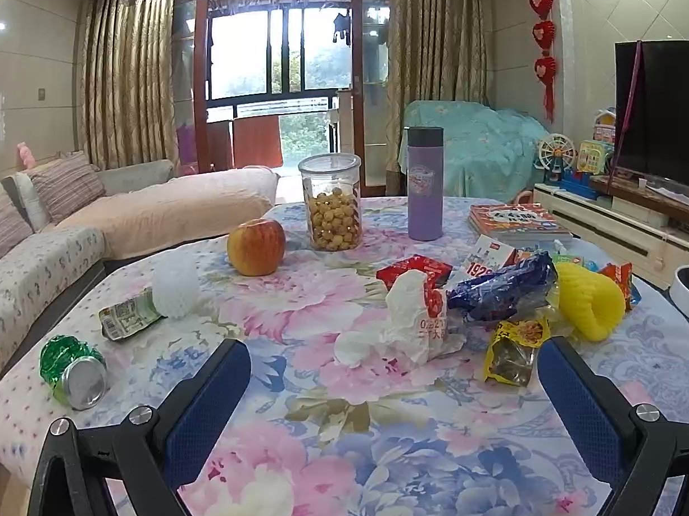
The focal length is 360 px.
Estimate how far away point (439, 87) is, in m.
2.850
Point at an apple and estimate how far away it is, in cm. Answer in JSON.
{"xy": [257, 243], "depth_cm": 51.9}
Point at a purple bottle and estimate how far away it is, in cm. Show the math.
Pixel: (425, 141)
Endpoints: (407, 183), (443, 183)
Span in pixels = 443 - 407 = 36 px
Real span ~ 6.1 cm
Distance from the camera = focal length * real span / span in pixels = 360 * 6.1 / 36 = 61.0 cm
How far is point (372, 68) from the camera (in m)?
3.131
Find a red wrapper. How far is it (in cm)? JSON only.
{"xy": [438, 271], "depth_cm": 42.2}
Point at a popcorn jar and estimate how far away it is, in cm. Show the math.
Pixel: (329, 174)
Endpoints: (304, 202), (359, 201)
Span in pixels = sqrt((359 - 304)**2 + (202 - 201)**2) = 55 px
Real span ~ 9.5 cm
Distance from the camera = focal length * real span / span in pixels = 360 * 9.5 / 55 = 62.2 cm
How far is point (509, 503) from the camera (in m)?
0.188
